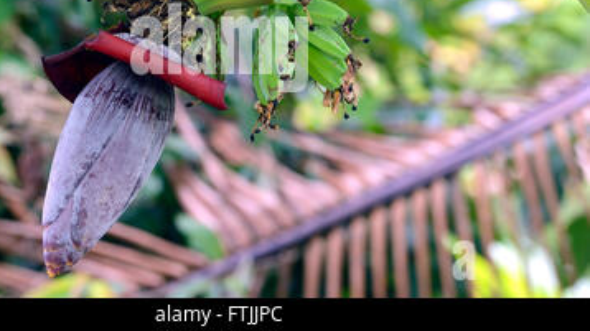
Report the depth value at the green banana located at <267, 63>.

958 mm.

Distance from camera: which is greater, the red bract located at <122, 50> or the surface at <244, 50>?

The surface at <244, 50>.

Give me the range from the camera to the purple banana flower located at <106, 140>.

901 mm.

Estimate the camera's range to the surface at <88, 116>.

909 mm.

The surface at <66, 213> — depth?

879 mm.

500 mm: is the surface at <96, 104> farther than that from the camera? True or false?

True.

